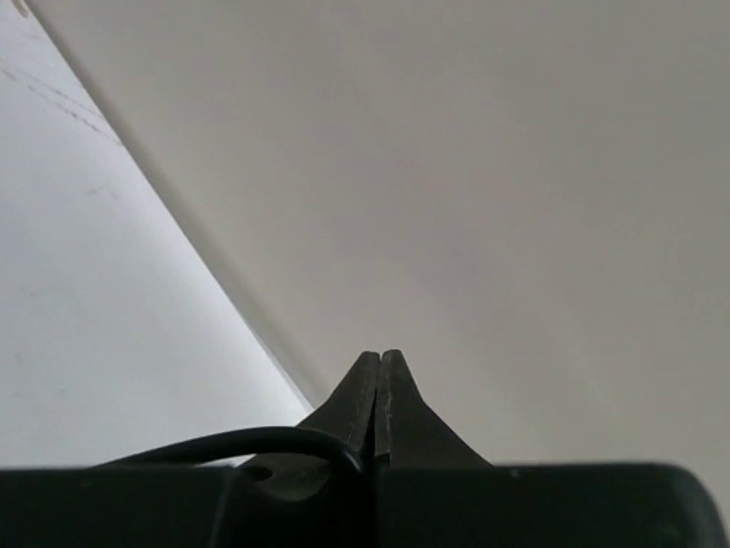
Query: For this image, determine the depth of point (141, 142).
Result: 0.664 meters
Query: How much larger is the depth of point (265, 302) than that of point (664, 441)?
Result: 0.198 meters
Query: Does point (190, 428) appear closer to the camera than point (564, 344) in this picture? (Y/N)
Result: N
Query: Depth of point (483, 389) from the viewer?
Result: 0.536 meters
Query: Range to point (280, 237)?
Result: 0.603 meters
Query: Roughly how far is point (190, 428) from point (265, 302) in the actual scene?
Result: 0.161 meters
